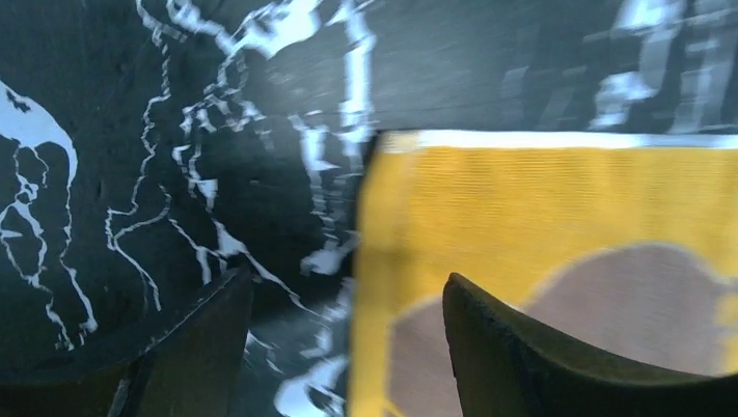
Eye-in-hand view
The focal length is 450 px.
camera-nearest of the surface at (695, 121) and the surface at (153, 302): the surface at (153, 302)
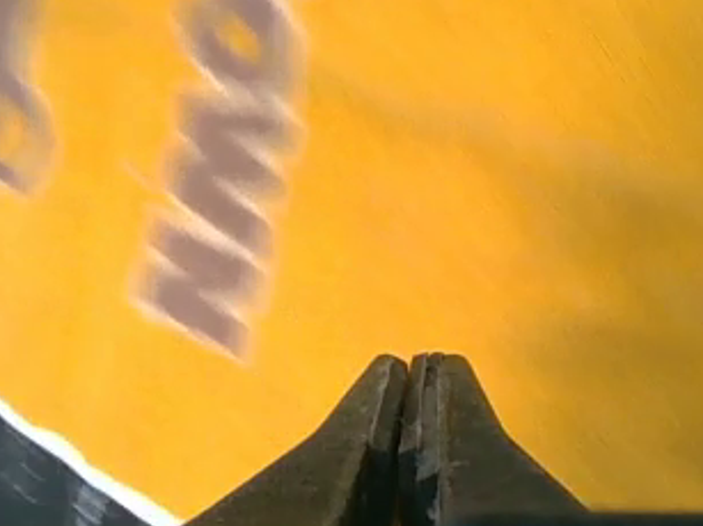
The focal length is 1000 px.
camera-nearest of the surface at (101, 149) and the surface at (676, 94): the surface at (676, 94)
